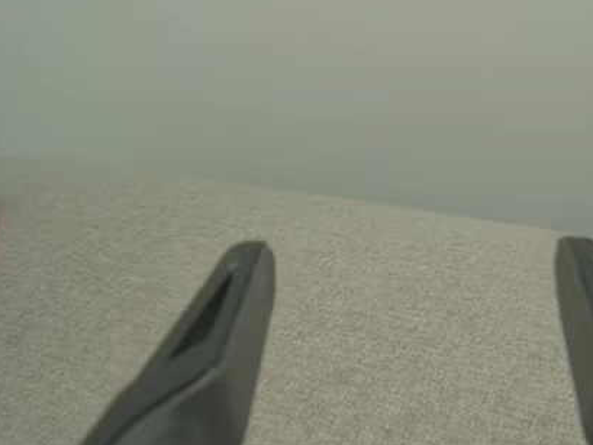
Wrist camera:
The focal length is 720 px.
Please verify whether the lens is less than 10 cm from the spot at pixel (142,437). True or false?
true
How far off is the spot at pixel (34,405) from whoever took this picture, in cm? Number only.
28.3
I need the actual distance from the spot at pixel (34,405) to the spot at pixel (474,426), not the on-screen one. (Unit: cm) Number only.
16.4
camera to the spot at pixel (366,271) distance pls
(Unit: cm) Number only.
33.2
